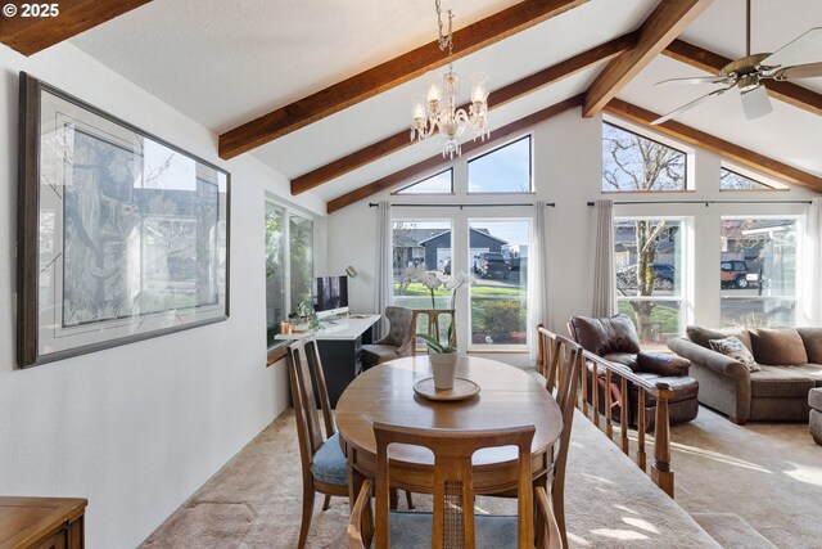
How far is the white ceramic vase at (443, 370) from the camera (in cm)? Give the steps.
Opposite edges: (443, 352), (443, 390)
Physical size ~ 18.6 cm
Size in the image = 390 - 352 = 38 px
Focal length ~ 380 px
Depth = focal length * physical size / size in the image = 380 * 18.6 / 38 = 186.0 cm
